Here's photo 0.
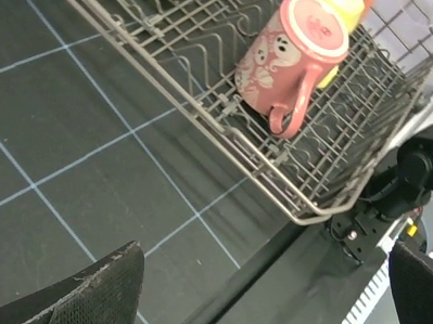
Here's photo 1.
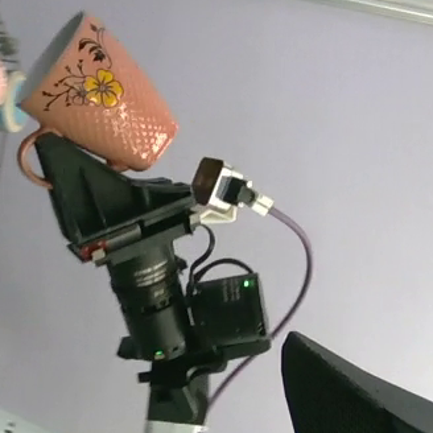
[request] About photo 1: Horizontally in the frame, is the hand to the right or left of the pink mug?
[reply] right
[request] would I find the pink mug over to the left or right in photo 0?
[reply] right
